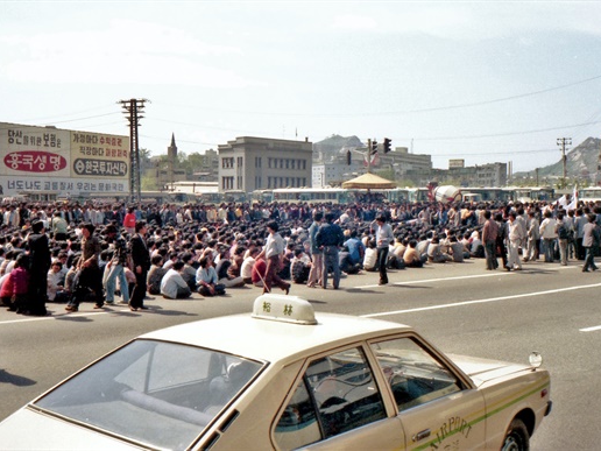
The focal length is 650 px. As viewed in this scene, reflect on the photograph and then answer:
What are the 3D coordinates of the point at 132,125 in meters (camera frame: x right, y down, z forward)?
(-12.87, -7.67, 50.13)

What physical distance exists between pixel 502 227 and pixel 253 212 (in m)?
25.8

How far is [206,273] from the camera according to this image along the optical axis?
49.6 ft

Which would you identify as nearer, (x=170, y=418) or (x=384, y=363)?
(x=170, y=418)

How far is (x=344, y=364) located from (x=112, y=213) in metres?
34.9

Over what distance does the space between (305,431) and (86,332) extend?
8324 millimetres

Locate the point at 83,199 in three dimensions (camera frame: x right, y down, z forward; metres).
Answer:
(-20.15, -2.38, 60.86)

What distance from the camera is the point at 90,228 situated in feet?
41.0

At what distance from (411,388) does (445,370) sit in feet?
1.22

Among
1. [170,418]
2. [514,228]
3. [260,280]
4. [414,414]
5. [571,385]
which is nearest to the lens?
[170,418]

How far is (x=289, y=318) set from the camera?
155 inches

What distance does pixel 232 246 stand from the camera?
18.2 metres

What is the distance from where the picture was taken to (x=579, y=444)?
5.74 metres

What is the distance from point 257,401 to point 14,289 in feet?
35.2

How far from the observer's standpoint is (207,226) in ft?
96.0

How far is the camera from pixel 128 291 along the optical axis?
1391 centimetres

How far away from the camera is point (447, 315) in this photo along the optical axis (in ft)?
40.5

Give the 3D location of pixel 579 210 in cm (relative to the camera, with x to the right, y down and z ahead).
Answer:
(928, -50, 2157)

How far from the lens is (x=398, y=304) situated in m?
13.6

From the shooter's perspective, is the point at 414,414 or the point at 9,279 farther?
the point at 9,279

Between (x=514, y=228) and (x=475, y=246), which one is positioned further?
(x=475, y=246)

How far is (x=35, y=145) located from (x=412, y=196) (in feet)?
135

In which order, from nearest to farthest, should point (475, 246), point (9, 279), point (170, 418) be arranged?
point (170, 418), point (9, 279), point (475, 246)
